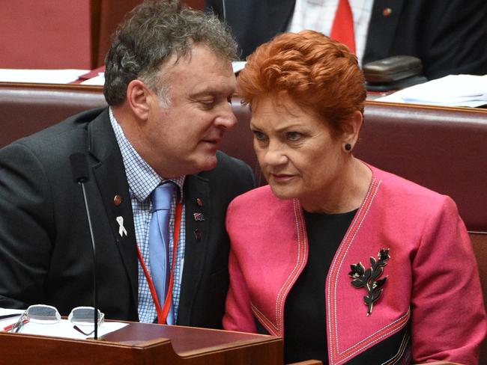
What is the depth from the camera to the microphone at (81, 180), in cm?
898.1
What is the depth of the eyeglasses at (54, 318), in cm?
890.5
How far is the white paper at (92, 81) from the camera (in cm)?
981.3
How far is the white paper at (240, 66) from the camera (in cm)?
972.4
